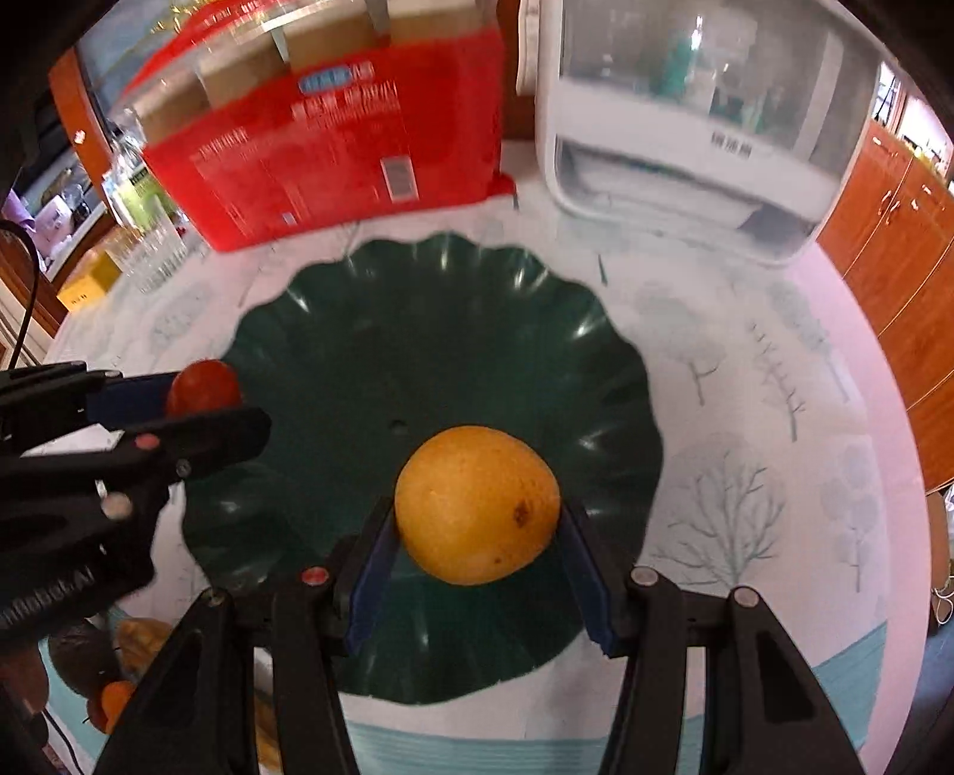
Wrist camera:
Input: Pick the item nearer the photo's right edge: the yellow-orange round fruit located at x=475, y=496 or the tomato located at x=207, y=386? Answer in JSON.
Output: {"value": "the yellow-orange round fruit"}
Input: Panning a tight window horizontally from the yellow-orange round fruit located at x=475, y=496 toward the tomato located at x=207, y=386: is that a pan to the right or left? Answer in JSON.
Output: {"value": "left"}
